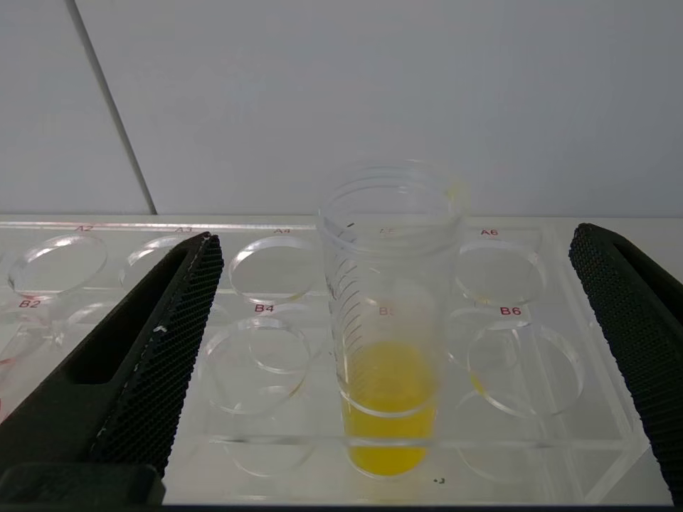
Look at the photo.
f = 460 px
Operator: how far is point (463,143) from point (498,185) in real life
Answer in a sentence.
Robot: A straight line from point (498,185) to point (463,143) would be 3.7 cm long.
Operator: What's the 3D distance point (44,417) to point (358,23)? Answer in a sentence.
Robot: A straight line from point (44,417) to point (358,23) would be 20.1 cm long.
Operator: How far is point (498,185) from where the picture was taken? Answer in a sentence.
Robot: Point (498,185) is at a depth of 26.8 cm.
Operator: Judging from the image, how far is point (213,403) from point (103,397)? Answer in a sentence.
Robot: Point (213,403) and point (103,397) sit about 12.1 cm from each other.
